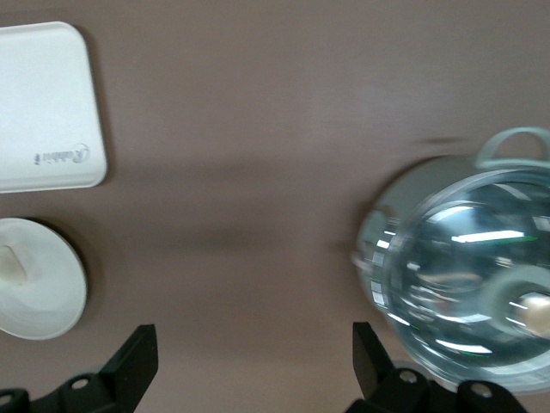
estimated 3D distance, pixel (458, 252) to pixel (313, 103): 10.5 inches.
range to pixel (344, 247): 18.6 inches.
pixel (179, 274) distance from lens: 19.9 inches.
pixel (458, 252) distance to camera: 16.4 inches.
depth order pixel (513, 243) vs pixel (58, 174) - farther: Pixel (58, 174).
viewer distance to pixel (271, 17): 16.4 inches.
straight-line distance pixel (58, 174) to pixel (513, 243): 24.4 inches.
